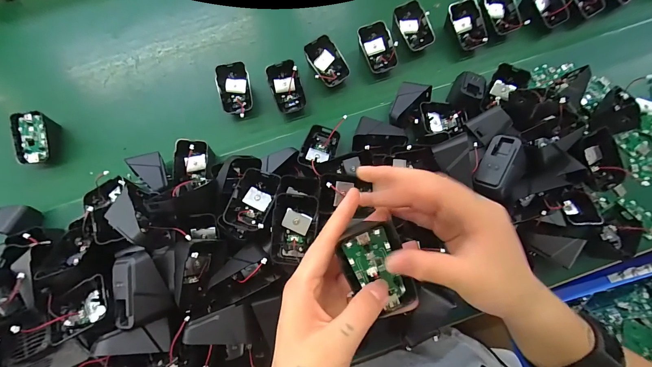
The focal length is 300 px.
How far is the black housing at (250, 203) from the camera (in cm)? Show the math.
Endpoints: (264, 172), (240, 231)
Real span ≈ 7.0 cm
Apparent span = √((264 - 240)² + (231 - 172)²) = 64 px
Distance from the camera = focal length × real span / apparent span = 300 × 7.0 / 64 = 32.8 cm
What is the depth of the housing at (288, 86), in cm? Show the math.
Endpoints: (279, 63), (293, 112)
Real span ≈ 7.4 cm
Apparent span = √((293 - 279)² + (112 - 63)²) = 51 px
Distance from the camera = focal length × real span / apparent span = 300 × 7.4 / 51 = 43.5 cm
